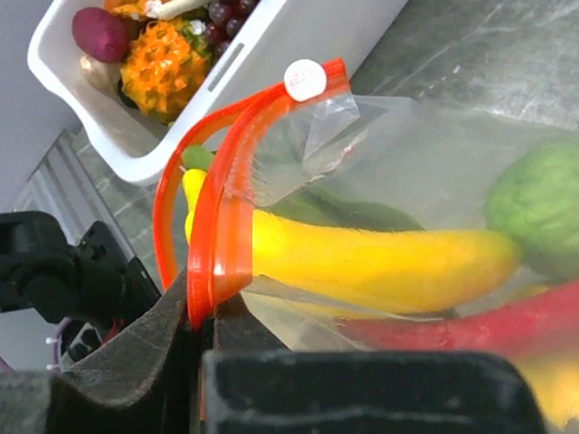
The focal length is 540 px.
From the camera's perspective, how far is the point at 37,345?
0.604 metres

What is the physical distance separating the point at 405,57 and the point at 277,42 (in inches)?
5.48

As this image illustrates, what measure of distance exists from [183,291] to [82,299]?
41.2 cm

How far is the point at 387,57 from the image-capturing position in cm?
47.0

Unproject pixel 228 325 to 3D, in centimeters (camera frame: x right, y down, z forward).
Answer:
(-1.1, 2.0, 9.8)

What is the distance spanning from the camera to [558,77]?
389mm

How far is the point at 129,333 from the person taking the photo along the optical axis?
94 mm

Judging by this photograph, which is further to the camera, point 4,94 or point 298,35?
point 4,94

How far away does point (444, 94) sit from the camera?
0.430 meters

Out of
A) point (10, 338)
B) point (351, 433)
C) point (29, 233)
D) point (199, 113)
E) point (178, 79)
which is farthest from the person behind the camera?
point (10, 338)

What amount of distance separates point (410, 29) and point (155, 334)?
0.434 metres

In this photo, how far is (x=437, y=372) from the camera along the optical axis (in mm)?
35

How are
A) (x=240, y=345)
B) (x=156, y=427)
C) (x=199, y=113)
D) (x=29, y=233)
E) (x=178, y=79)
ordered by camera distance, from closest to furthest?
(x=156, y=427) → (x=240, y=345) → (x=199, y=113) → (x=29, y=233) → (x=178, y=79)

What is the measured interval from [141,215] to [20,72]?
0.874 feet

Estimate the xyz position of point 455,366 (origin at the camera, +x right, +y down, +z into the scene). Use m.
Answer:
(0.010, 0.009, 0.035)

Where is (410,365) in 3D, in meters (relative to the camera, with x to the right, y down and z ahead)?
(0.007, 0.009, 0.035)

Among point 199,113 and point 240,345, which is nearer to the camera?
point 240,345

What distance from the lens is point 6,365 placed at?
2.047 ft

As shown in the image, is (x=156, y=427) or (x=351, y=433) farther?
(x=156, y=427)

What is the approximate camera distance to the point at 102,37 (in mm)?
494

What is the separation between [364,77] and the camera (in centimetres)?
47.6

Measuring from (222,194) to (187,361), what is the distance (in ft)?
0.183
